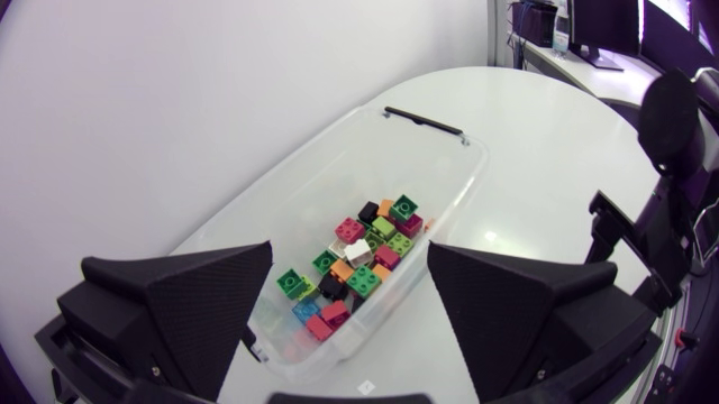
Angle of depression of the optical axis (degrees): 49
